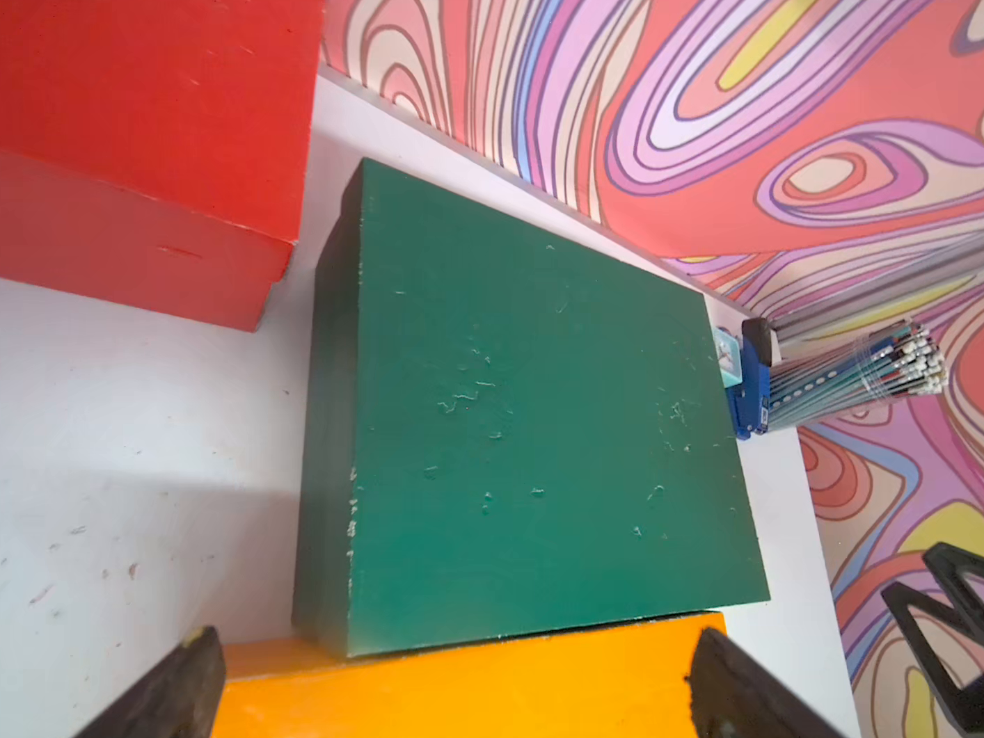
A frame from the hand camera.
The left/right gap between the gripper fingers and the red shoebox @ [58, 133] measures 164 millimetres to the left.
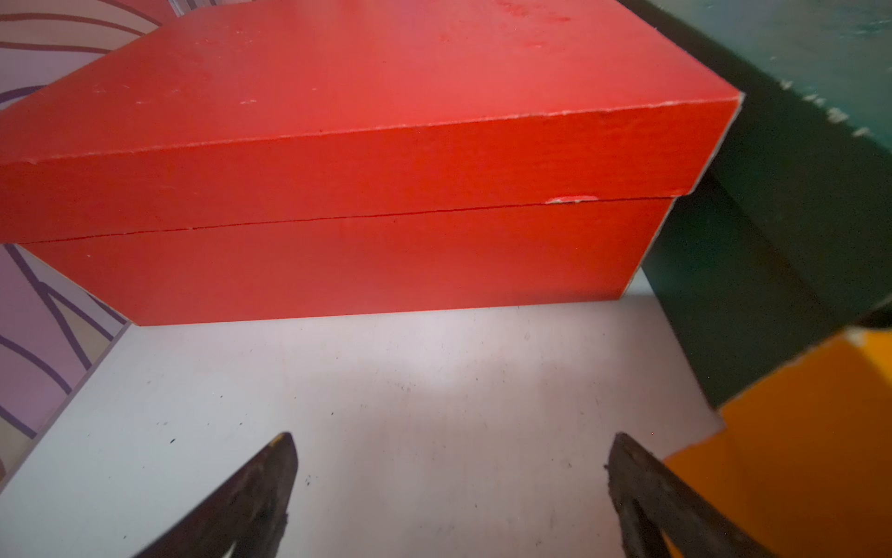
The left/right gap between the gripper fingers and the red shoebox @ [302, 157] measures 58 millimetres to the left.
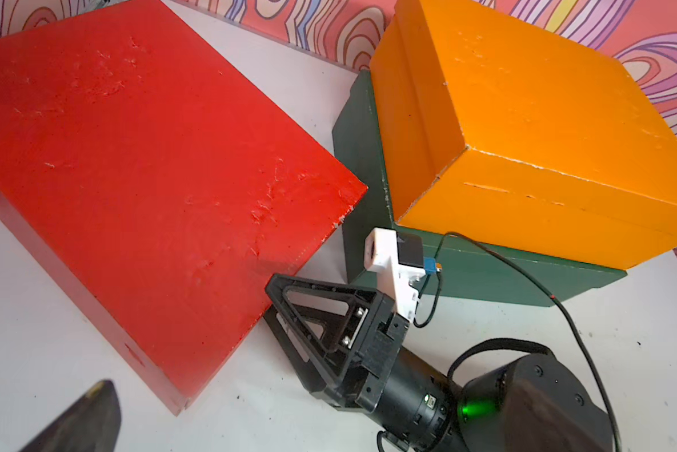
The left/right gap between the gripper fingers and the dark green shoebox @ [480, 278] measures 214 millimetres to the right.
